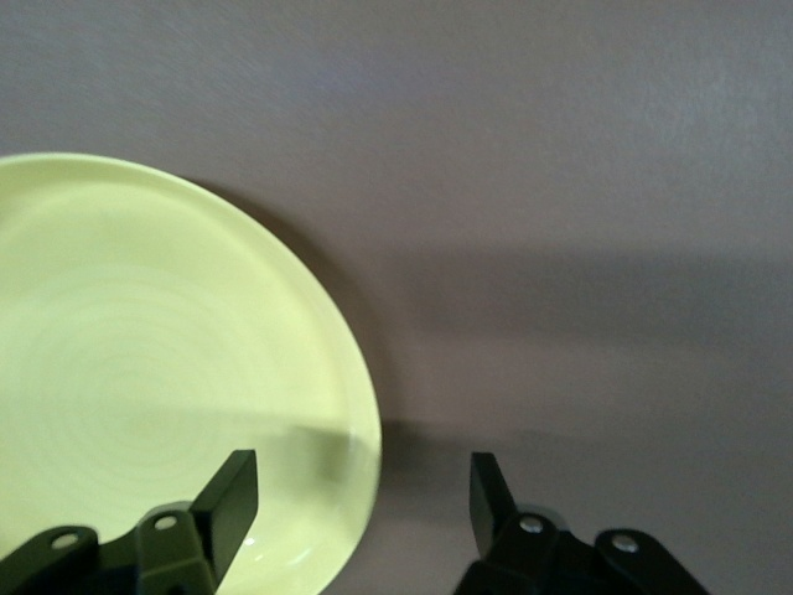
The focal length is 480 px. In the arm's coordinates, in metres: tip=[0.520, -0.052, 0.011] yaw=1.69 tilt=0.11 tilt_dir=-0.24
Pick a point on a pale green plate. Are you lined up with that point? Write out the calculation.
Pale green plate: at (169, 340)
Where the gripper would land: (369, 462)
Error right in the picture ≈ -0.071 m
Error up in the picture ≈ 0.044 m
Picture right, in the arm's axes = (cos(yaw), sin(yaw)) = (cos(1.69), sin(1.69)) = (-0.119, 0.993)
Picture up, in the arm's axes = (-sin(yaw), cos(yaw)) = (-0.993, -0.119)
Move = error right · picture right + error up · picture up = -0.071 · (-0.119, 0.993) + 0.044 · (-0.993, -0.119) = (-0.035, -0.076) m
Goal = tip + move = (0.520, -0.052) + (-0.035, -0.076) = (0.485, -0.128) m
Length of the move = √((-0.035)² + (-0.076)²) = 0.084 m
Lined up (within 0.02 m)? 0.084 ≥ 0.02, so no
